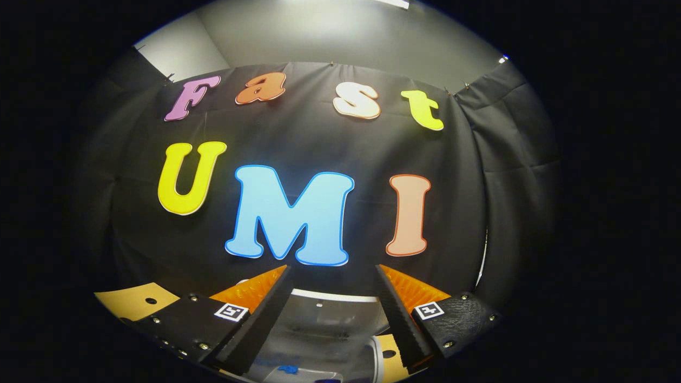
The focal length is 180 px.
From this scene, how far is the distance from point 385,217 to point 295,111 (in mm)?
516

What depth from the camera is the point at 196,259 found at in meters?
0.362

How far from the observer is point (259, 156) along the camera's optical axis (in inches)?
19.09

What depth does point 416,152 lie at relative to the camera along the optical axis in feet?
1.852

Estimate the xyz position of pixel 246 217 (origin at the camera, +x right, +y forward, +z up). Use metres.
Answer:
(-0.264, 0.427, -0.083)

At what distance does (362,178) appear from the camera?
51.1 cm

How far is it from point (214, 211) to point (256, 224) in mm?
155

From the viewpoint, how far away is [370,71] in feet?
2.163

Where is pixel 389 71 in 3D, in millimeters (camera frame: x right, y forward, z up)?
(275, 688, 742)

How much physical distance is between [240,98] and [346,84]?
463mm

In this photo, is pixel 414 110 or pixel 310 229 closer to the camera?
pixel 310 229

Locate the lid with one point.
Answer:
(328, 320)

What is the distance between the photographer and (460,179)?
54.7cm

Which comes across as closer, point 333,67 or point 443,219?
point 443,219

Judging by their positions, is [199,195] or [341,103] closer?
[199,195]

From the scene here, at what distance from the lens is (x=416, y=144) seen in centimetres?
57.3

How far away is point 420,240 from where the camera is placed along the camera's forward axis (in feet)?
1.609

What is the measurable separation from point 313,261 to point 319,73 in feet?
2.867
